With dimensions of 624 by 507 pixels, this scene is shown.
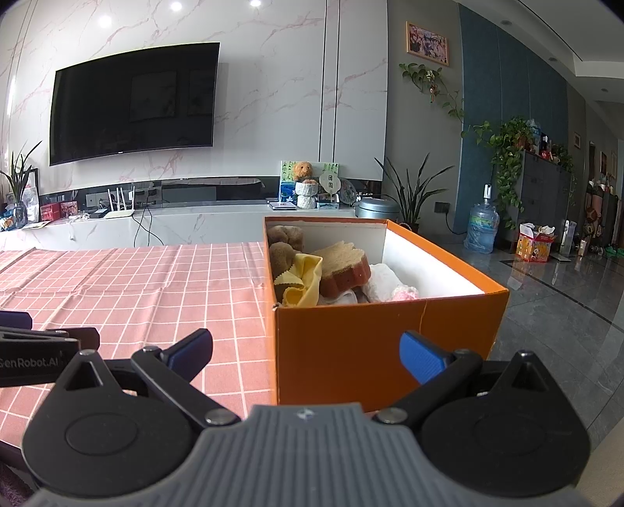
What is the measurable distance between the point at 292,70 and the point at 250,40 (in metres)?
0.360

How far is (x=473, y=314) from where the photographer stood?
223 mm

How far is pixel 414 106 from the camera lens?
1.893 metres

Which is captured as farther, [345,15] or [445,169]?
[445,169]

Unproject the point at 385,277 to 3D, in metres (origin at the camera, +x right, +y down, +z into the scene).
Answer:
(0.112, 0.020, 0.416)

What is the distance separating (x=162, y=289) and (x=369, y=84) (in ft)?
6.454

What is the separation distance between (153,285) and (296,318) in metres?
0.375

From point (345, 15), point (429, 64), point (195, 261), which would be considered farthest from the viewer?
point (429, 64)

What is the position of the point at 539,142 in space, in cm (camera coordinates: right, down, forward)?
(235.4, -123.4, 208.4)

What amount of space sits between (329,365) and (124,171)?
6.392 feet

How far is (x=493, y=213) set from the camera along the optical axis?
205.4 centimetres

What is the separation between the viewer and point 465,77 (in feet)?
6.064

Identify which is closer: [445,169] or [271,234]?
[271,234]

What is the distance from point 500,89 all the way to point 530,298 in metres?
1.983

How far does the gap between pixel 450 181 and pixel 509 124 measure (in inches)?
34.01

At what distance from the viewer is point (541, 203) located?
211.6cm

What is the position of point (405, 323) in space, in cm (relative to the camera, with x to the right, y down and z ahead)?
(7.4, 4.5, 21.1)

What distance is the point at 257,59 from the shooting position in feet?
5.032

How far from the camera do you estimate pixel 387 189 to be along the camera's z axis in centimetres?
205.7

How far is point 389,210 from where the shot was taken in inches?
62.97

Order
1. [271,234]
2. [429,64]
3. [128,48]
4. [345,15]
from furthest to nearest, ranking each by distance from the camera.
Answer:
[429,64] > [345,15] > [128,48] > [271,234]

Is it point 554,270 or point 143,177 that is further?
point 554,270

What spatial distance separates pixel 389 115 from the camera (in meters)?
1.887
